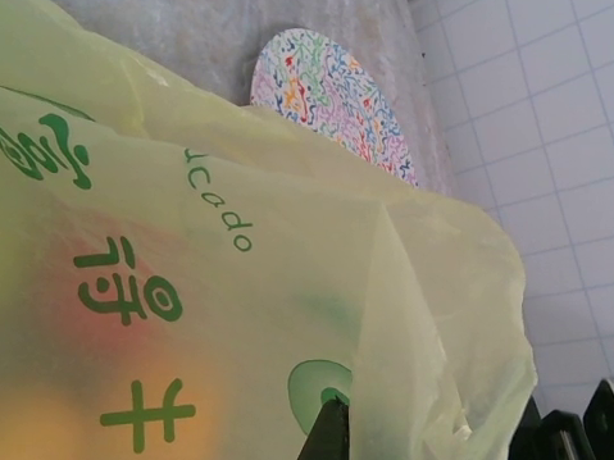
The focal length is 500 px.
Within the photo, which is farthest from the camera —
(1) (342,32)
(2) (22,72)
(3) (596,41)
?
(3) (596,41)

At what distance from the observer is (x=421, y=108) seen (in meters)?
0.66

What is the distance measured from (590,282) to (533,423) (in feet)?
1.60

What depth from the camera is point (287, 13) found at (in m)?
0.47

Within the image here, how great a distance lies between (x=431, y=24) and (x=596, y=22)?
232 millimetres

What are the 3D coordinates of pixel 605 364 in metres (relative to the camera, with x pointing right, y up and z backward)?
(0.413, -0.186, -0.656)

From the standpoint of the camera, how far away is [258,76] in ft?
1.27

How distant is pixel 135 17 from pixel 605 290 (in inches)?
25.27

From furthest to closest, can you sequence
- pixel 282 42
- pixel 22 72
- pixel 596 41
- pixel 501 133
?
pixel 501 133 > pixel 596 41 > pixel 282 42 > pixel 22 72

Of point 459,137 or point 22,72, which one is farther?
point 459,137

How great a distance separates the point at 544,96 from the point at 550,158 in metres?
0.09

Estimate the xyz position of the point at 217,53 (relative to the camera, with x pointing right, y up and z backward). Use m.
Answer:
(-0.065, 0.128, -0.376)

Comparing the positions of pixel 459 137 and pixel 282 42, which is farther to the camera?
pixel 459 137

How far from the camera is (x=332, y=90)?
481mm

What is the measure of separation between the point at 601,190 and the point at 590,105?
11.3 centimetres

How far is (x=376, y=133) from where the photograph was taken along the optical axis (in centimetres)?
53.0

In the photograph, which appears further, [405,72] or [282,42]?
[405,72]

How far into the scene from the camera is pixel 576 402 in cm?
68.3

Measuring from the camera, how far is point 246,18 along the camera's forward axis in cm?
41.5

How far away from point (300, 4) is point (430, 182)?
26.2 centimetres

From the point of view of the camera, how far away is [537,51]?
679 millimetres

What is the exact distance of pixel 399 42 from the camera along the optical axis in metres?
0.66

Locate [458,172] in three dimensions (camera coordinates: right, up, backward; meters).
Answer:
(0.230, 0.087, -0.754)
